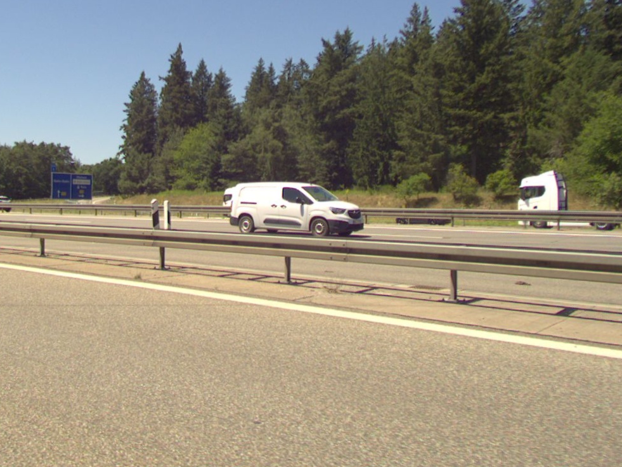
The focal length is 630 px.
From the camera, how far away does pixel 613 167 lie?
59748mm

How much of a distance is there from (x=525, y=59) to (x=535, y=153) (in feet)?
41.3

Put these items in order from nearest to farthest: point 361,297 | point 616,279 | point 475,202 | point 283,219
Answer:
point 616,279
point 361,297
point 283,219
point 475,202

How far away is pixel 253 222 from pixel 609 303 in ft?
44.9

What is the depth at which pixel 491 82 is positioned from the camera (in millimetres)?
81267

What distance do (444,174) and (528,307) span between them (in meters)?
76.6

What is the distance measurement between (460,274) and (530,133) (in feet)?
252

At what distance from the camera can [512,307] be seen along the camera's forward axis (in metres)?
9.37

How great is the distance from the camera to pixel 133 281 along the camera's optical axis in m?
11.2

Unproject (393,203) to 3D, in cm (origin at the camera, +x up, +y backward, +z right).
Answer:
(335, -7523, 898)

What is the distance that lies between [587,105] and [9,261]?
7358 cm

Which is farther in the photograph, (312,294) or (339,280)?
(339,280)

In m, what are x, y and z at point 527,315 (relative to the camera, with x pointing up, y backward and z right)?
(-0.98, -8.86, 2.67)

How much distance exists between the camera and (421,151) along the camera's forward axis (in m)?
82.1

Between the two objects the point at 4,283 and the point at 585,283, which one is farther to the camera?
the point at 4,283

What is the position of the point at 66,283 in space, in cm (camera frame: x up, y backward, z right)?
(-88, -1050, -423)

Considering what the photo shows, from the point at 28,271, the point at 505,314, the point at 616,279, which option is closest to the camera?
the point at 616,279

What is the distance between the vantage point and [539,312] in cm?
908

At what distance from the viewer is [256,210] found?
72.9 feet

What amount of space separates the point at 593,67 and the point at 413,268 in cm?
7910

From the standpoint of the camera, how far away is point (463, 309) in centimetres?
895

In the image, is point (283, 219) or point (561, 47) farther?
point (561, 47)

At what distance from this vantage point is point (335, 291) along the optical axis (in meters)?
10.8
